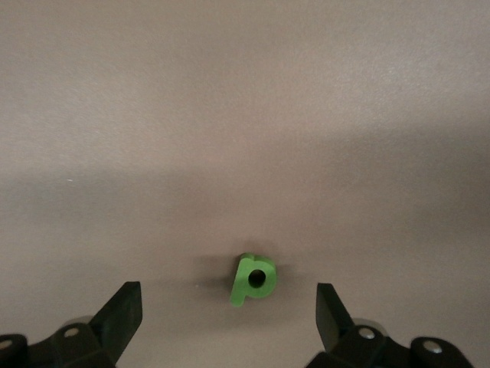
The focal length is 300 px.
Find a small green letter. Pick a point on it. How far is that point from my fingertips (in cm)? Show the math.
Where the fingertips would meet: at (228, 299), depth ~ 16.4 cm
Small green letter: at (256, 279), depth ~ 18.1 cm
Forward = object depth - fingertip depth = 18.1 - 16.4 = 1.7 cm
Right of the fingertips ~ 1.6 cm
Down from the fingertips ~ -0.6 cm
Straight-line distance = sqrt(forward**2 + right**2 + down**2) = sqrt(1.7**2 + 1.6**2 + (-0.6)**2) = 2.4 cm
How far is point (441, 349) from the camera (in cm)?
9.3
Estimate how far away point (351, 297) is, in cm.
18.2
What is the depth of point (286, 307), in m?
0.184
